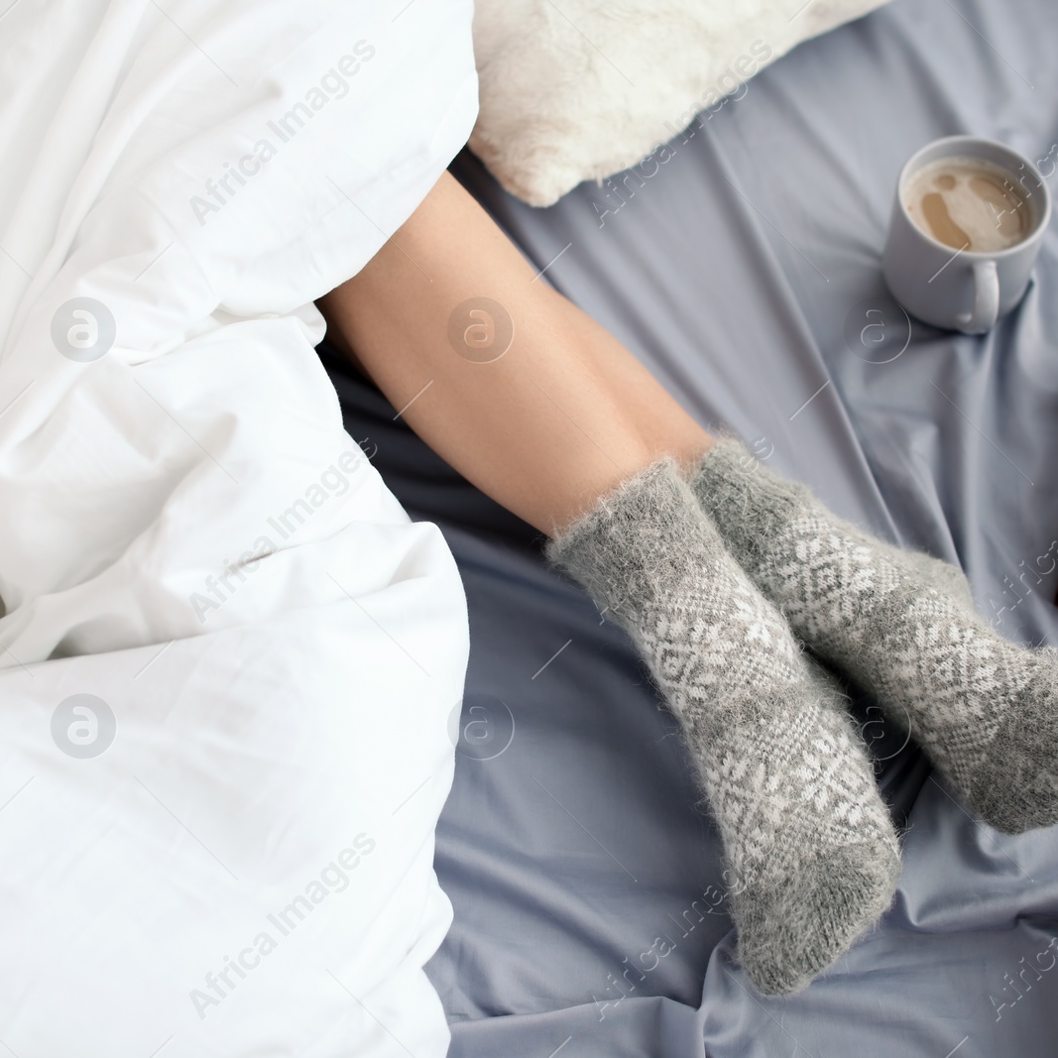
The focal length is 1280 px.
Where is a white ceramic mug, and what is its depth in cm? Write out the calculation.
Position in the image: (954, 269)
Opposite edges: (937, 325), (996, 143)
Size in the image = sqrt((996 - 937)^2 + (325 - 143)^2) = 191 px
True size ≈ 11.1 cm
Distance from the camera = focal length * true size / size in the image = 1280 * 11.1 / 191 = 74.4 cm
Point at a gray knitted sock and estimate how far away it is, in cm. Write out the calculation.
Position in the image: (743, 727)
Opposite edges: (629, 484), (848, 946)
Size in the image = sqrt((848 - 629)^2 + (946 - 484)^2) = 511 px
True size ≈ 24.7 cm
Distance from the camera = focal length * true size / size in the image = 1280 * 24.7 / 511 = 61.9 cm
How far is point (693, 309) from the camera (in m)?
0.79
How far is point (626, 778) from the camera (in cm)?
67.2
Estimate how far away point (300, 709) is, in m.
0.51
